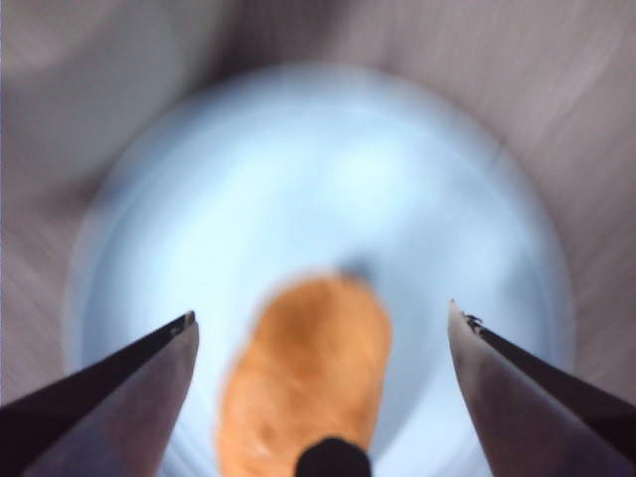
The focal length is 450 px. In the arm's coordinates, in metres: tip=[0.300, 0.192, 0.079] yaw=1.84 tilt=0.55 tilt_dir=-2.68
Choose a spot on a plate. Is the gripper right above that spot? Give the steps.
Plate: at (327, 189)
Going straight down, the gripper lands at: (331, 322)
Offset right in the image ≈ -0.007 m
Offset up in the image ≈ 0.061 m
Image right, in the arm's axes = (cos(yaw), sin(yaw)) = (cos(1.84), sin(1.84)) = (-0.266, 0.964)
Image up, in the arm's axes = (-sin(yaw), cos(yaw)) = (-0.964, -0.266)
Move = offset right × image right + offset up × image up = -0.007 × (-0.266, 0.964) + 0.061 × (-0.964, -0.266) = (-0.057, -0.023) m
New position = tip + move = (0.300, 0.192) + (-0.057, -0.023) = (0.243, 0.169) m
Length of the move = √((-0.057)² + (-0.023)²) = 0.061 m
Lined up (within 0.02 m)? 0.061 ≥ 0.02, so no
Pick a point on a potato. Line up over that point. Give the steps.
Potato: at (308, 378)
Going straight down, the gripper lands at: (331, 322)
Offset right in the image ≈ -0.007 m
Offset up in the image ≈ -0.019 m
Image right, in the arm's axes = (cos(yaw), sin(yaw)) = (cos(1.84), sin(1.84)) = (-0.266, 0.964)
Image up, in the arm's axes = (-sin(yaw), cos(yaw)) = (-0.964, -0.266)
Move = offset right × image right + offset up × image up = -0.007 × (-0.266, 0.964) + (-0.019) × (-0.964, -0.266) = (0.020, -0.002) m
New position = tip + move = (0.300, 0.192) + (0.020, -0.002) = (0.320, 0.190) m
Length of the move = √(0.020² + (-0.002)²) = 0.02010 m
Lined up before the move (within 0.02 m)? 0.02010 ≥ 0.02, so no
